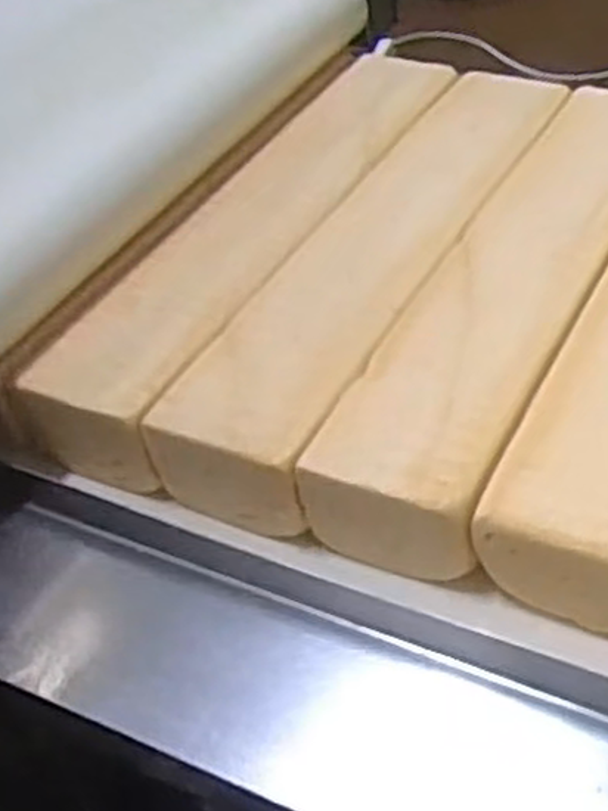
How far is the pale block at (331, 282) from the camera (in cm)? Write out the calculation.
Opposite edges: (466, 73), (201, 511)
Physical span ≈ 28.4 cm
Span in pixels = sqrt((466 - 201)^2 + (511 - 73)^2) = 512 px
Focal length ≈ 1080 px
Distance from the camera = focal length * physical span / span in pixels = 1080 * 28.4 / 512 = 59.9 cm
